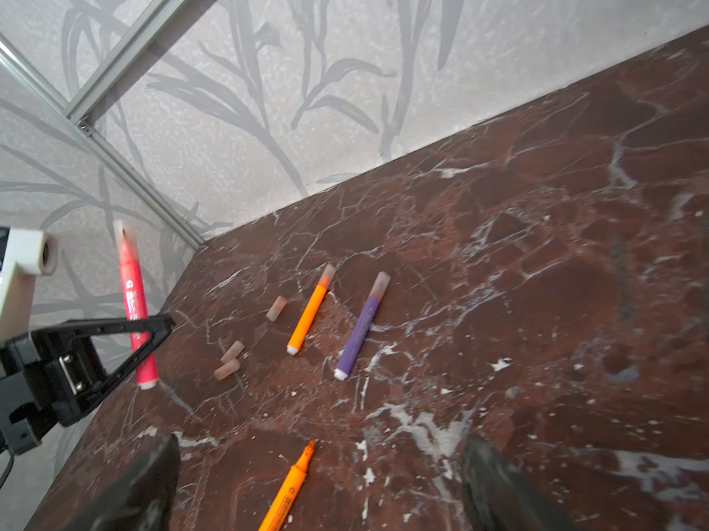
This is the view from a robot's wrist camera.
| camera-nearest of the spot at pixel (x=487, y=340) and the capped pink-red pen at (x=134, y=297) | The capped pink-red pen at (x=134, y=297) |
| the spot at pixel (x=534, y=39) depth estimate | 0.493 meters |
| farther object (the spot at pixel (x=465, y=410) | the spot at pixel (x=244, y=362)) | The spot at pixel (x=244, y=362) |
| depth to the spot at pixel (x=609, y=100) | 0.428 meters |
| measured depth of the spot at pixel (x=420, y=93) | 0.559 meters |
